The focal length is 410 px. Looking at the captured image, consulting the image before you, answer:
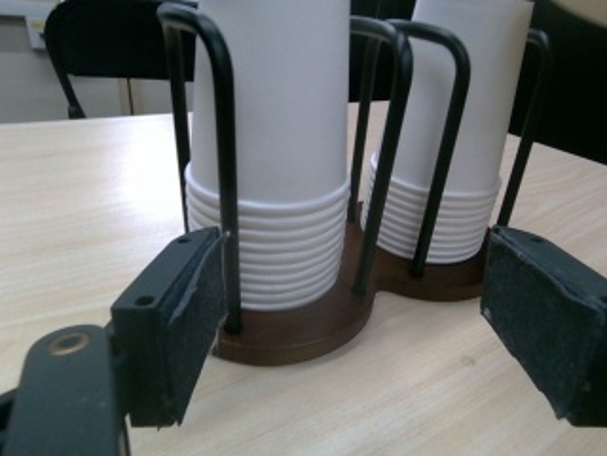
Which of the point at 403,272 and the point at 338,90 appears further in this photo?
the point at 403,272

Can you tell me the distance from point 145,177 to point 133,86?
1.296 m

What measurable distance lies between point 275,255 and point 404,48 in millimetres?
95

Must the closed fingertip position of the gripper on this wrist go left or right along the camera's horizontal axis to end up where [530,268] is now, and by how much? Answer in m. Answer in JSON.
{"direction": "right", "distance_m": 0.034}

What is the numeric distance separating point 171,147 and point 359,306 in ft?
0.937

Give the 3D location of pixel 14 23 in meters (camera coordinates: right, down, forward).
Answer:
(-0.836, -0.591, 1.204)

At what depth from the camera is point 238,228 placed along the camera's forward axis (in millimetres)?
152

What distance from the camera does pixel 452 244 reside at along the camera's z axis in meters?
0.224

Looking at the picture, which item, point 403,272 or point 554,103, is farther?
point 554,103

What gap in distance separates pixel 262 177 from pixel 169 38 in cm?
6.8

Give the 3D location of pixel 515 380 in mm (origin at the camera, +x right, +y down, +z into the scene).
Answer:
(92, 66, 175)

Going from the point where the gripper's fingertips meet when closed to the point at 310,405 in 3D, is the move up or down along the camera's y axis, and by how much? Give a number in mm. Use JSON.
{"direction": "down", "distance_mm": 61}

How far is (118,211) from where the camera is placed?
28.3cm

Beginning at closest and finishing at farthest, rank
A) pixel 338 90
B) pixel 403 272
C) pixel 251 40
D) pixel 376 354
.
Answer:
pixel 251 40 < pixel 338 90 < pixel 376 354 < pixel 403 272

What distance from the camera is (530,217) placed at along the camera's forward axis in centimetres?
32.2

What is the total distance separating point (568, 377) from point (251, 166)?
11.9 cm

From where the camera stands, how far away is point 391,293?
0.224 meters

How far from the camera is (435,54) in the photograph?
0.190m

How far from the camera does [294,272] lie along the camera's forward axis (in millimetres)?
180

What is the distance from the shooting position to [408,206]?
0.218m

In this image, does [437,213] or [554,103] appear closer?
[437,213]

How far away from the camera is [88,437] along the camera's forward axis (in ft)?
0.156

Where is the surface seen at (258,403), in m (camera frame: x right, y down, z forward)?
(-0.017, 0.068, 0.159)

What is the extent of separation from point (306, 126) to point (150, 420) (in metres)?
0.113

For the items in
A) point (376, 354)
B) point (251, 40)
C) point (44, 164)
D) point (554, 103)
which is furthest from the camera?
point (554, 103)

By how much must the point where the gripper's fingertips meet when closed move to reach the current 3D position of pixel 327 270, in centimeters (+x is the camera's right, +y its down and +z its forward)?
(-0.1, 1.2, 8.0)

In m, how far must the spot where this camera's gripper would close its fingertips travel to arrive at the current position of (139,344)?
0.061
